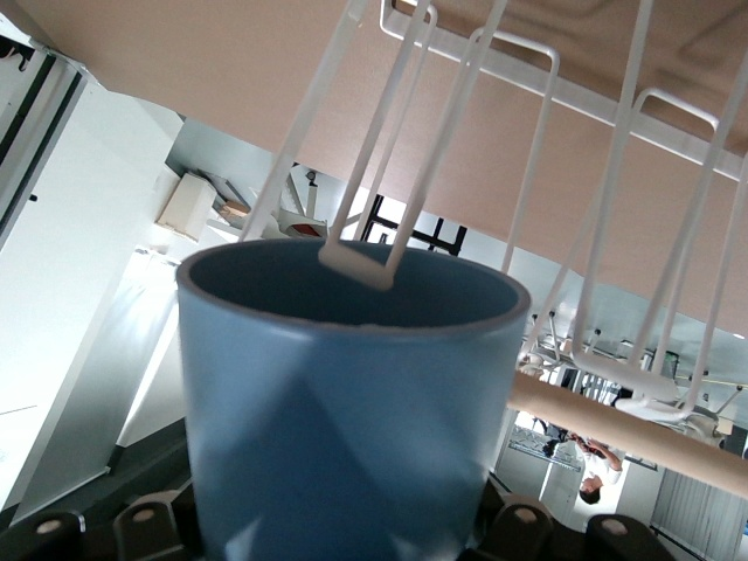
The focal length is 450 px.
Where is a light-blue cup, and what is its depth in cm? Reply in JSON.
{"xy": [346, 402], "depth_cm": 7.4}
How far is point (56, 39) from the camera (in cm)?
43.1
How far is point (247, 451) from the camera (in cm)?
8.1
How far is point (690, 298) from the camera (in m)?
0.485
